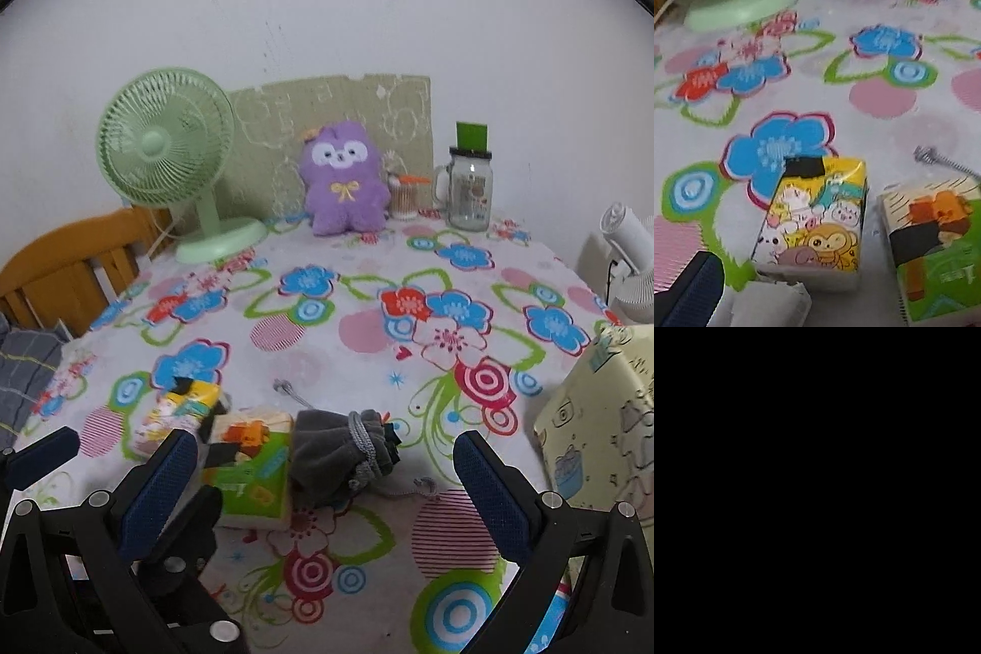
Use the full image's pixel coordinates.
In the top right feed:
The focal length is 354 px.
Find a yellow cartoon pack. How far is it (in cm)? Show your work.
Location: (814, 224)
Endpoints: (765, 217), (862, 227)
Size in pixels = sqrt((862 - 765)^2 + (227 - 217)^2) = 98 px
Real size ≈ 5.0 cm
Distance from the camera = focal length * real size / size in pixels = 354 * 5.0 / 98 = 18.1 cm
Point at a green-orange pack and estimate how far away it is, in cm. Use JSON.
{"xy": [940, 261], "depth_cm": 15.1}
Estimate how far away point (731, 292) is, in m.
0.170
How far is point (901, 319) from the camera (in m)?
0.156
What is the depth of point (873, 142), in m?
0.244
